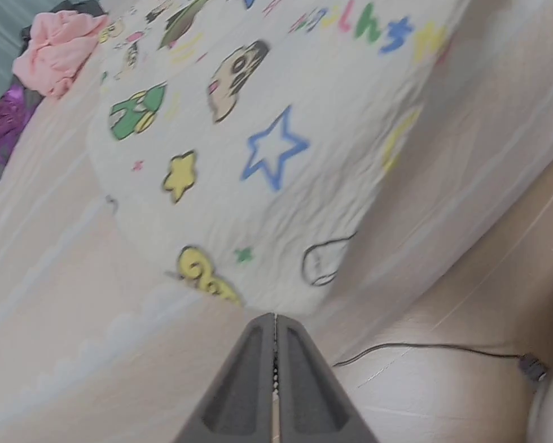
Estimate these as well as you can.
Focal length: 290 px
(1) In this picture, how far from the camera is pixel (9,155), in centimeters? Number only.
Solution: 41
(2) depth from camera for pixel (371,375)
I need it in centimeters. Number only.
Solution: 44
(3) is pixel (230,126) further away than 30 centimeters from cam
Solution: No.
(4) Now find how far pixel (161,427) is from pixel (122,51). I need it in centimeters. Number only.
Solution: 36
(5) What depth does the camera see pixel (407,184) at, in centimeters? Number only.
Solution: 12
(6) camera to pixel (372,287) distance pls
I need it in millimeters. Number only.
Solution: 167
